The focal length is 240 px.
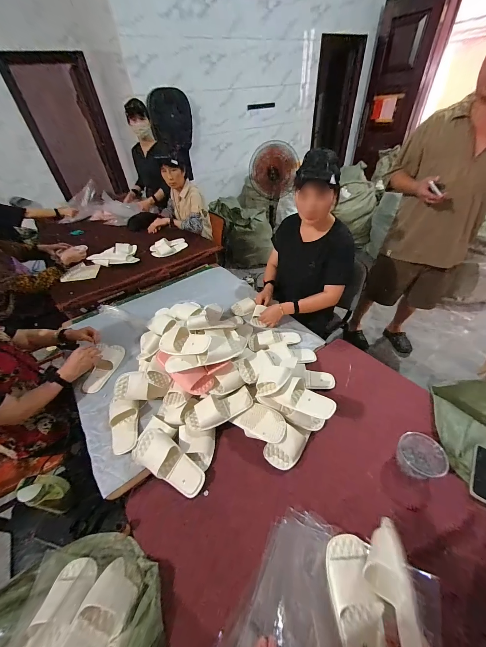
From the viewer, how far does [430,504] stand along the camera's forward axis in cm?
66.2

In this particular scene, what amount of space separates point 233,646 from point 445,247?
1816 mm

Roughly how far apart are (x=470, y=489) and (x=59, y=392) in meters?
1.397

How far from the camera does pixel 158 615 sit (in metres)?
0.518

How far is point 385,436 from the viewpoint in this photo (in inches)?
31.63

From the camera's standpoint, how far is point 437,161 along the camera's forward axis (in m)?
1.193

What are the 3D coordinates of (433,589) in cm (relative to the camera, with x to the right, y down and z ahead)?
(41.3, 57.8, 52.9)

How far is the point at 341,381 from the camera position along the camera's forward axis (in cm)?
97.3

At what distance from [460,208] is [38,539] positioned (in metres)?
2.273

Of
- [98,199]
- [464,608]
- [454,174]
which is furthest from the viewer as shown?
[98,199]

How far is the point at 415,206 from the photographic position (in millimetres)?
1326

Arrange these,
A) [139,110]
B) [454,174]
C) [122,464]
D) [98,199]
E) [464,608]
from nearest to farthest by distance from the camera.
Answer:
1. [464,608]
2. [122,464]
3. [454,174]
4. [139,110]
5. [98,199]

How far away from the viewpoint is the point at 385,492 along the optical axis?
2.263 feet

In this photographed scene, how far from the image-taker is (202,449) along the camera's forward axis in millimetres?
786

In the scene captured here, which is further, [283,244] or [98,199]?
[98,199]

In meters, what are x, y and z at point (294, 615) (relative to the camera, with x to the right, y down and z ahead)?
(0.111, 0.634, 0.527)

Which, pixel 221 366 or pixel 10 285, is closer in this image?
pixel 221 366

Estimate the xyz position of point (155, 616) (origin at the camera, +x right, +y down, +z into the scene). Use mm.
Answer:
(-186, 620, 514)

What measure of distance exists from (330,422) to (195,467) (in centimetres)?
46.6

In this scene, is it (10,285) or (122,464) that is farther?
(10,285)

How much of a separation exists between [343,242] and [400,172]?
1.967ft

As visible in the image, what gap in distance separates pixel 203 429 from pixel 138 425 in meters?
0.270

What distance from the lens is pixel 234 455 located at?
762 mm
